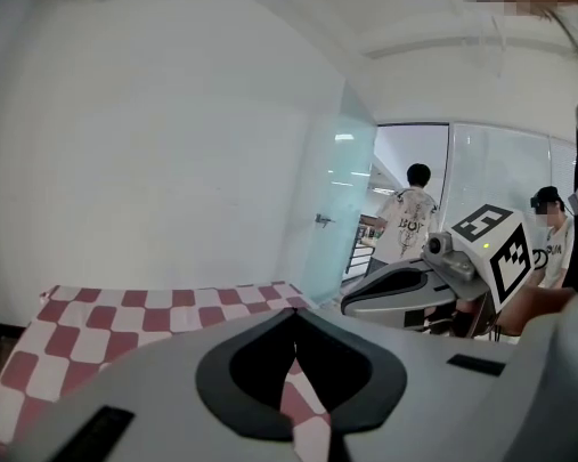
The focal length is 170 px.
The surface at (339, 134) is how far from the surface at (239, 146), in cm?
99
distance from camera to the surface at (339, 241), in cm?
191
Which of the surface at (339, 134) and the surface at (431, 258) is at the front, depth-wise?
surface at (431, 258)
How much farther than the surface at (239, 146) is the surface at (383, 127) from the camera, in cm?
85
Would you say the surface at (289, 184) lies more than 200 cm from where the camera is?
Nope
The surface at (429, 116) is how far from the camera, in cm?
138
